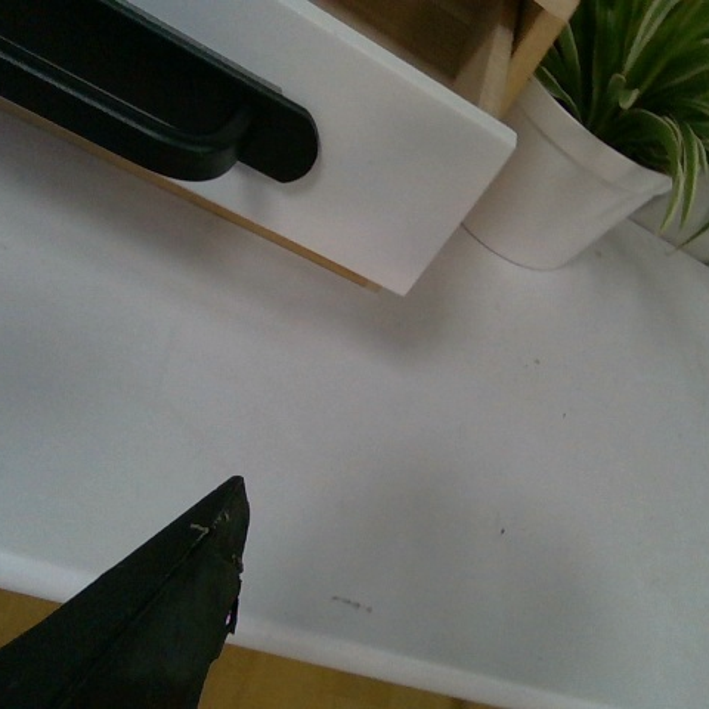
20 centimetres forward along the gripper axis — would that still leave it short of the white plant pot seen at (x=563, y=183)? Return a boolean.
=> True
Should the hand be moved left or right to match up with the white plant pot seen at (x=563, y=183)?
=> I'd say right.
